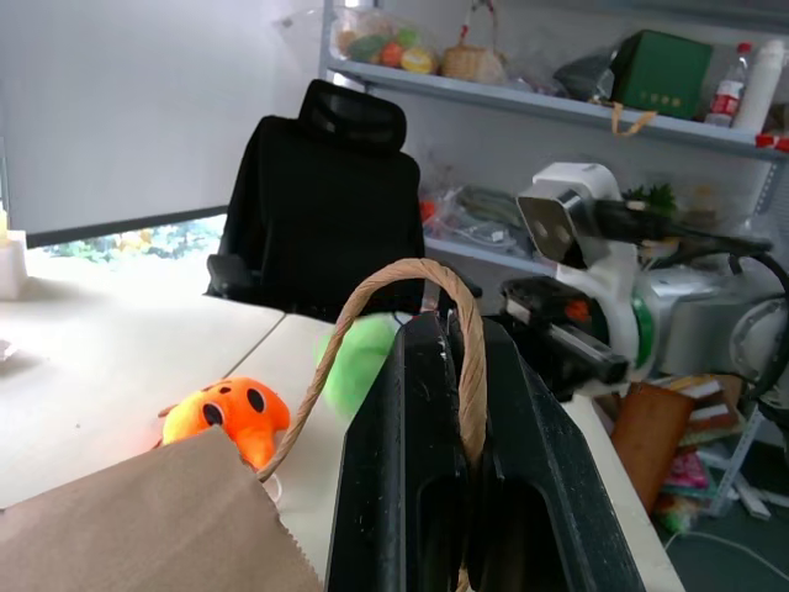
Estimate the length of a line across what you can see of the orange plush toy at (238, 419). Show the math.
Physical size ≈ 7.6 cm
Edge pixels: (178, 403), (277, 430)
Size in the image = √((277 - 178)² + (430 - 403)²) = 103 px
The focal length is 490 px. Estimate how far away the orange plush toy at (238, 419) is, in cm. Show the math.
Distance = focal length × physical size / size in the image = 490 × 7.6 / 103 = 36.2 cm
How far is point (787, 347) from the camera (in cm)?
26.4
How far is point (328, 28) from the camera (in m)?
1.36
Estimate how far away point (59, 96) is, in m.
0.83
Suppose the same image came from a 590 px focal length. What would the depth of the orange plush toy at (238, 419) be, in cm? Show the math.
Distance = focal length × physical size / size in the image = 590 × 7.6 / 103 = 43.5 cm
